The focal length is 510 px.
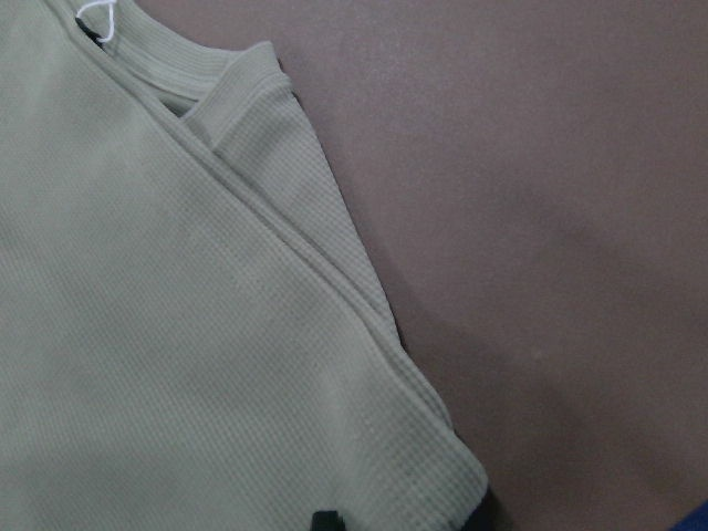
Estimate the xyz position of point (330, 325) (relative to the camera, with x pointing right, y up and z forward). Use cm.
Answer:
(-0.8, -2.0, 16.7)

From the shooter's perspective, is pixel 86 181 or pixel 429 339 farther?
pixel 86 181

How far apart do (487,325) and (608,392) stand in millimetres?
39

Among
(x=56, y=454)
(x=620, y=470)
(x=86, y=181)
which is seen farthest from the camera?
(x=86, y=181)

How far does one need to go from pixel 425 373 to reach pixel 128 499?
4.38 inches

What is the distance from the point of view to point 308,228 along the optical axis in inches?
7.25

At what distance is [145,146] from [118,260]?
0.157 feet

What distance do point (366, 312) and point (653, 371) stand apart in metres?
0.09

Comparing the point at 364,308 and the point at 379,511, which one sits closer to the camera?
the point at 379,511

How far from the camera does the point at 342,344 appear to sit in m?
0.16

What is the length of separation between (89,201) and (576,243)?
0.627ft

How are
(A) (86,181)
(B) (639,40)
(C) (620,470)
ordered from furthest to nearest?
(A) (86,181), (B) (639,40), (C) (620,470)

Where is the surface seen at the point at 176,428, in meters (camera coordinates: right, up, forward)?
(-0.061, -0.056, 0.174)

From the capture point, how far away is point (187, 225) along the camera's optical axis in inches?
7.74

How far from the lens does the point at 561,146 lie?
0.543 feet

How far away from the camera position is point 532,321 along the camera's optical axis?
157mm

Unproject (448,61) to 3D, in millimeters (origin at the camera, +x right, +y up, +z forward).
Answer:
(34, 73, 185)

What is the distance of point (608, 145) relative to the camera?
0.529 feet

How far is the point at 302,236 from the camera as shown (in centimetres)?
18.5

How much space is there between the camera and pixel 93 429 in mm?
184

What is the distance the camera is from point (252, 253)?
18.5cm

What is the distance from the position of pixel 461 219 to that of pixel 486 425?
0.216ft
